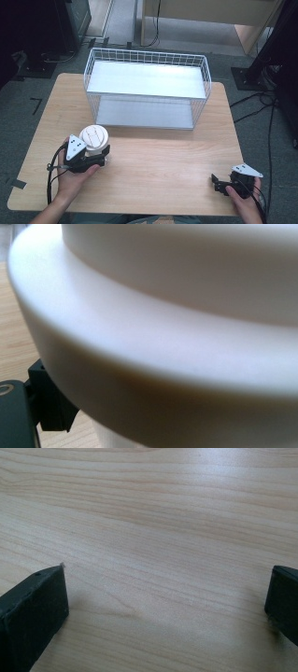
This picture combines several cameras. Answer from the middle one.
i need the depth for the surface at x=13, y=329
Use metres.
0.254 metres
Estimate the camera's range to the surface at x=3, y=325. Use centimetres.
25.7 centimetres
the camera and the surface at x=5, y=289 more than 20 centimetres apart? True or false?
true
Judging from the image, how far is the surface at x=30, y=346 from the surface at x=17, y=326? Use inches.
1.7 inches
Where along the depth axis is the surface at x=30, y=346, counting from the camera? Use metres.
0.235 metres
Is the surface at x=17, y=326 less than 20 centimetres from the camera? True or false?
false
